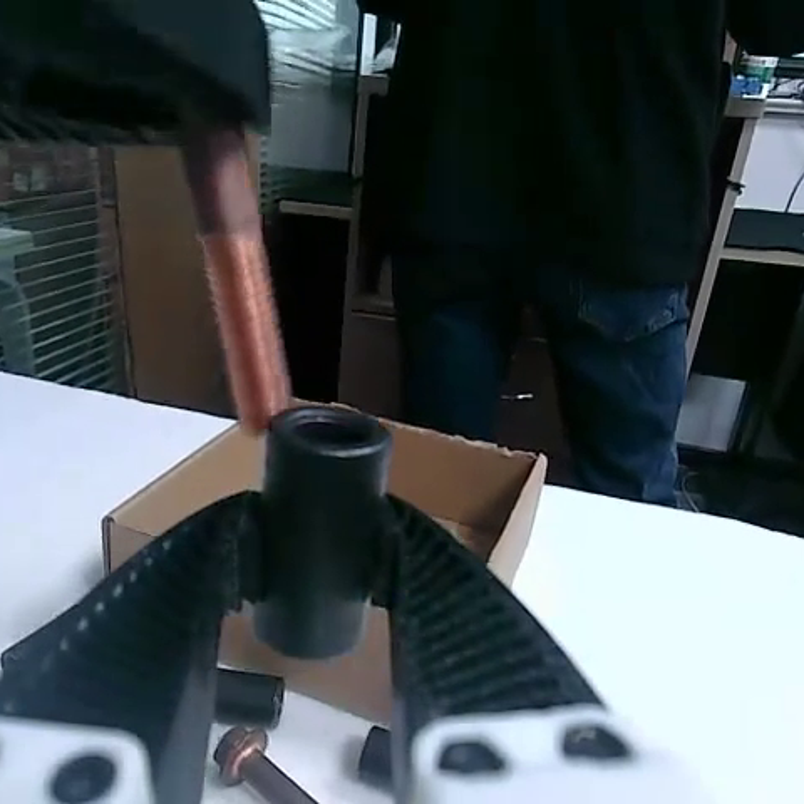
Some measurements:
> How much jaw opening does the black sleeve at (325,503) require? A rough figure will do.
Roughly 2 centimeters
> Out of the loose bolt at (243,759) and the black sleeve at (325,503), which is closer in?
The black sleeve
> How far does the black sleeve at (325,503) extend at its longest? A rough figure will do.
Roughly 4 centimeters
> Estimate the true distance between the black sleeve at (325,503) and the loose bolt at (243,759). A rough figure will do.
Roughly 19 centimeters
